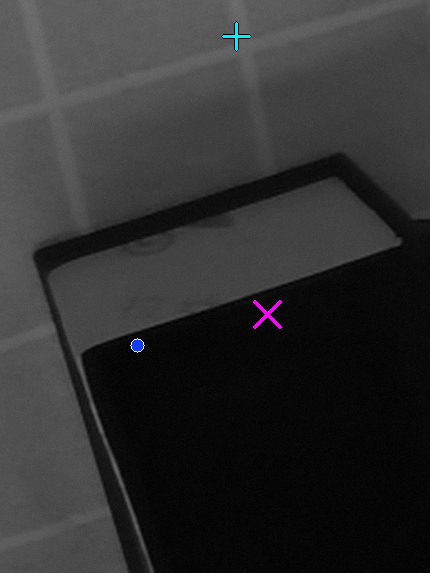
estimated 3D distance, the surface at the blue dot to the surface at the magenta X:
0.9 in
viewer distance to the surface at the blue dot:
9.4 in
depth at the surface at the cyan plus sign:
10.3 in
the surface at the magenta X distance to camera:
9.6 in
